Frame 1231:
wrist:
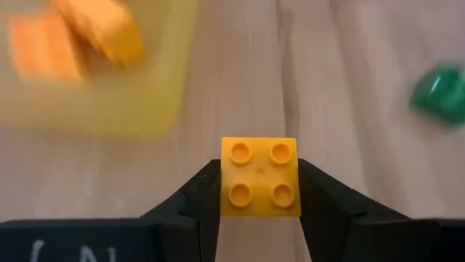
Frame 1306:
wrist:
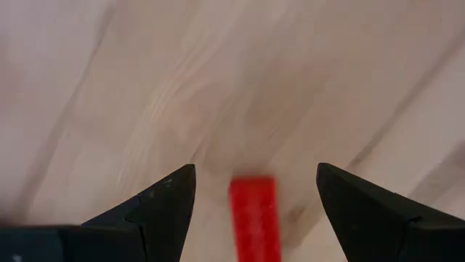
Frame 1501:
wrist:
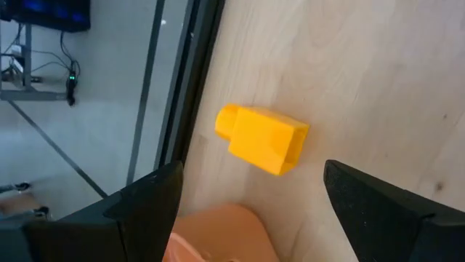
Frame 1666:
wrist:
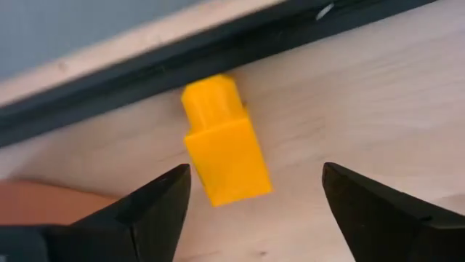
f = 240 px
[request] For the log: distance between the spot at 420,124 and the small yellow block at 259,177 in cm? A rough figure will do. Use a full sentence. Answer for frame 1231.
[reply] The segment joining the spot at 420,124 and the small yellow block at 259,177 has a length of 14cm.
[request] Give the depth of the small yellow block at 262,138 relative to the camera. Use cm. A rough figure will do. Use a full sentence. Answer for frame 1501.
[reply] The small yellow block at 262,138 has a depth from the camera of 14cm.
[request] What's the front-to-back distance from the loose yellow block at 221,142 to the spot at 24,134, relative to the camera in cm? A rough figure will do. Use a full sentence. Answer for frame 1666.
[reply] The extra depth of the spot at 24,134 over the loose yellow block at 221,142 is 3cm.
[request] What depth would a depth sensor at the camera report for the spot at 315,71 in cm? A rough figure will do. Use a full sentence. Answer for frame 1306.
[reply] The spot at 315,71 is at a depth of 15cm.
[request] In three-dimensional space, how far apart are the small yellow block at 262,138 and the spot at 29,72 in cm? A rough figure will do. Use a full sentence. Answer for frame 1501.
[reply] The spot at 29,72 lies at a distance from the small yellow block at 262,138 of about 255cm.
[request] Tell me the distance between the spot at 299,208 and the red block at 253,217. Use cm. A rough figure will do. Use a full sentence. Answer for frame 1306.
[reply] distance from the spot at 299,208 to the red block at 253,217 is roughly 4cm
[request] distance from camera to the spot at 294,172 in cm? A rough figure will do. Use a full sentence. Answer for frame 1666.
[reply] The spot at 294,172 has a depth from the camera of 13cm.
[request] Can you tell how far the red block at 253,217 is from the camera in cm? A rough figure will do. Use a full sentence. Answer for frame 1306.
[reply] The camera is separated from the red block at 253,217 by 16cm.
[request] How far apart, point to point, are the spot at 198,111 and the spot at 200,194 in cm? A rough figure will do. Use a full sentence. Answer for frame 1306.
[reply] A string stretched from the spot at 198,111 to the spot at 200,194 would measure 6cm.
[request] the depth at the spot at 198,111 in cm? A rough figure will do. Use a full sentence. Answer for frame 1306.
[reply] Measured from the camera, the spot at 198,111 is 16cm away.
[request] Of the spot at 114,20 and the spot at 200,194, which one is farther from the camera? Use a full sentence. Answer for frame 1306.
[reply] Of the spot at 200,194 and the spot at 114,20, the more distant from the viewpoint is the spot at 200,194.
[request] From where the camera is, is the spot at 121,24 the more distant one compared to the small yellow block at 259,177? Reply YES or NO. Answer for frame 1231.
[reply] YES
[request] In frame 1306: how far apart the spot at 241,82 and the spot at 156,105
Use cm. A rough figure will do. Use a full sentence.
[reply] Between the spot at 241,82 and the spot at 156,105, the distance is 6cm.
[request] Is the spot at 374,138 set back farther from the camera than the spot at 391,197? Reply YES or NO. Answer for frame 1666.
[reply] YES
